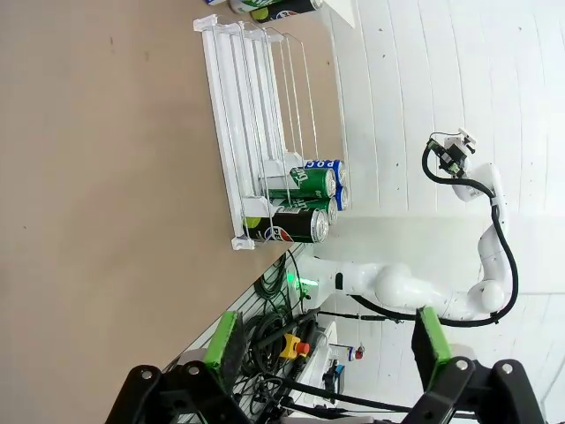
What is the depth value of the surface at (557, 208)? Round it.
144 cm

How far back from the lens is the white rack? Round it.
58 cm

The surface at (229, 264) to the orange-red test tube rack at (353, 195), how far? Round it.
not visible

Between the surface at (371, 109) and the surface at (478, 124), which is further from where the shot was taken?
the surface at (371, 109)

